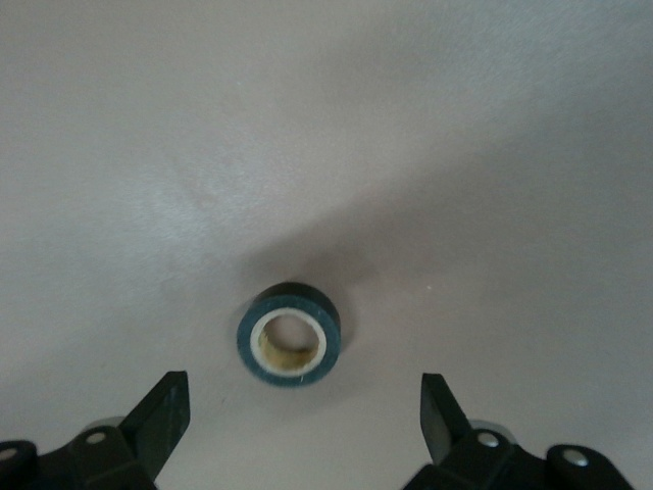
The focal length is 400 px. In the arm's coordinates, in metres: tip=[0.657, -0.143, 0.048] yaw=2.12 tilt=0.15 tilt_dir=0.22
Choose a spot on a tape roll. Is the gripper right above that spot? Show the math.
Tape roll: pixel (290, 334)
Going straight down, the gripper lands at: (312, 358)
Error right in the image ≈ -0.013 m
Error up in the image ≈ 0.006 m
Image right, in the arm's axes = (cos(yaw), sin(yaw)) = (cos(2.12), sin(2.12)) = (-0.522, 0.853)
Image up, in the arm's axes = (-sin(yaw), cos(yaw)) = (-0.853, -0.522)
Move = error right * image right + error up * image up = -0.013 * (-0.522, 0.853) + 0.006 * (-0.853, -0.522) = (0.002, -0.014) m
New position = tip + move = (0.657, -0.143) + (0.002, -0.014) = (0.659, -0.157) m
Length of the move = sqrt(0.002^2 + (-0.014)^2) = 0.014 m
Lined up (within 0.02 m)? 0.014 < 0.02, so yes
